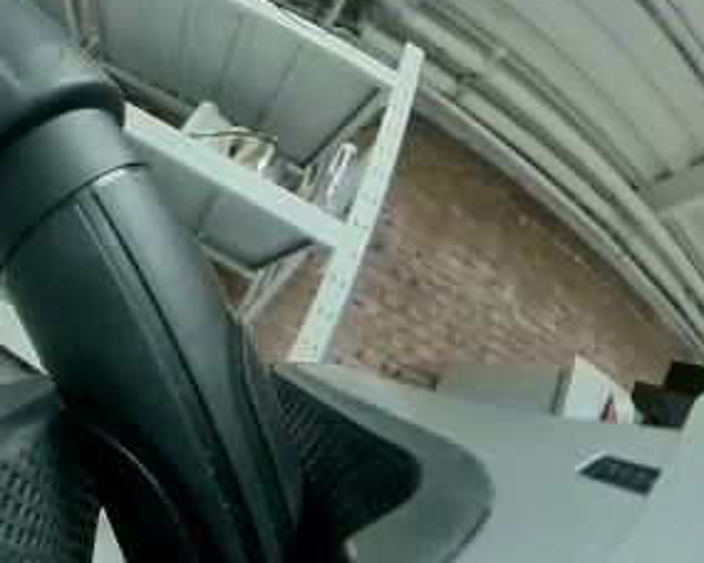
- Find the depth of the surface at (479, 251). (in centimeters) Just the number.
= 185.9
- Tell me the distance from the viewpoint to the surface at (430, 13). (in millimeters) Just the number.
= 1614
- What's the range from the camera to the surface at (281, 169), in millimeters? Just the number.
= 906
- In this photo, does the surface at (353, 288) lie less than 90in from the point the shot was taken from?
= Yep
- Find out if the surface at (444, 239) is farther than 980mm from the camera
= Yep
